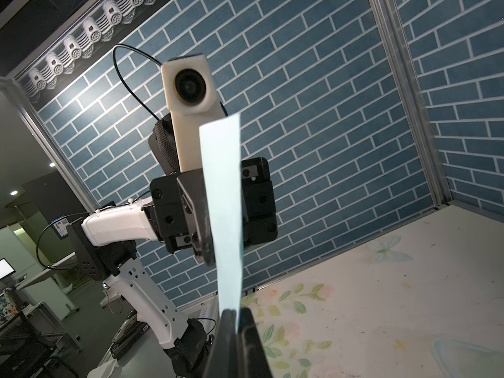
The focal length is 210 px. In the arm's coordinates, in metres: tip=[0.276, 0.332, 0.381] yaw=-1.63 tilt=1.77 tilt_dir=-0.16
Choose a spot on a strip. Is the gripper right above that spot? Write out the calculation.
Strip: pixel (222, 196)
Going straight down, the gripper lands at: (232, 317)
Gap right in the picture ~ 0.020 m (as if seen from straight overhead; perspective puts the point's pixel left of the landing spot)
Gap up in the picture ~ -0.004 m
Picture right, in the arm's axes = (cos(yaw), sin(yaw)) = (cos(-1.63), sin(-1.63)) = (-0.059, -0.998)
Picture up, in the arm's axes = (-sin(yaw), cos(yaw)) = (0.998, -0.059)
Move = gap right * picture right + gap up * picture up = 0.020 * (-0.059, -0.998) + (-0.004) * (0.998, -0.059) = (-0.005, -0.020) m
New position = tip + move = (0.276, 0.332) + (-0.005, -0.020) = (0.271, 0.312) m
Length of the move = sqrt((-0.005)**2 + (-0.020)**2) = 0.021 m
Lined up (within 0.02 m)? 0.021 >= 0.02, so no
